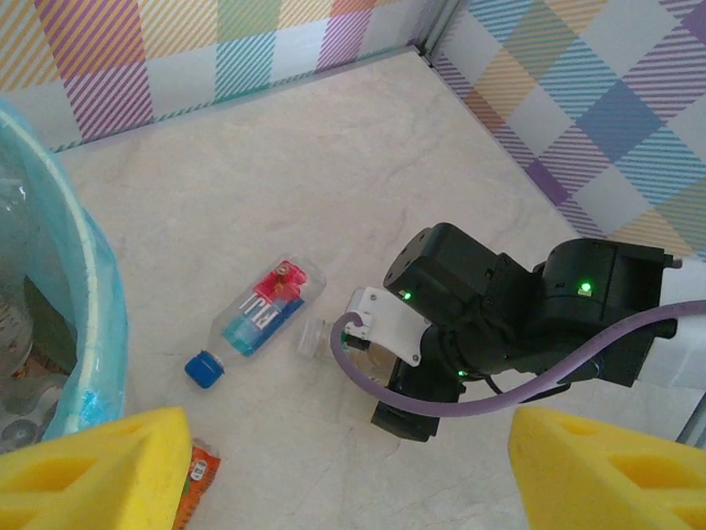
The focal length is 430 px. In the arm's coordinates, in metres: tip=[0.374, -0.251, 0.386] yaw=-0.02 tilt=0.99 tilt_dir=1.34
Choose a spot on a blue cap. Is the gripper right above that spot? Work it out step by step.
Blue cap: pixel (204, 370)
Where the gripper would land: (231, 487)
Offset right in the image: about -0.037 m
Offset up in the image: about 0.094 m
Image right, in the arm's axes = (cos(yaw), sin(yaw)) = (cos(-0.02), sin(-0.02)) = (1.000, -0.020)
Image up, in the arm's axes = (-sin(yaw), cos(yaw)) = (0.020, 1.000)
Move = offset right * image right + offset up * image up = -0.037 * (1.000, -0.020) + 0.094 * (0.020, 1.000) = (-0.035, 0.095) m
New position = tip + move = (0.374, -0.251) + (-0.035, 0.095) = (0.339, -0.156) m
Length of the move = sqrt((-0.035)^2 + 0.095^2) = 0.101 m
Lined up (within 0.02 m)? 0.101 >= 0.02, so no
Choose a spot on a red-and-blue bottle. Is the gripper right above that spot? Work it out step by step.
Red-and-blue bottle: pixel (266, 308)
Where the gripper would land: (231, 487)
Offset right in the image: about 0.012 m
Offset up in the image: about 0.154 m
Image right, in the arm's axes = (cos(yaw), sin(yaw)) = (cos(-0.02), sin(-0.02)) = (1.000, -0.020)
Image up, in the arm's axes = (-sin(yaw), cos(yaw)) = (0.020, 1.000)
Move = offset right * image right + offset up * image up = 0.012 * (1.000, -0.020) + 0.154 * (0.020, 1.000) = (0.015, 0.154) m
New position = tip + move = (0.374, -0.251) + (0.015, 0.154) = (0.389, -0.097) m
Length of the move = sqrt(0.015^2 + 0.154^2) = 0.155 m
Lined up (within 0.02 m)? 0.155 >= 0.02, so no
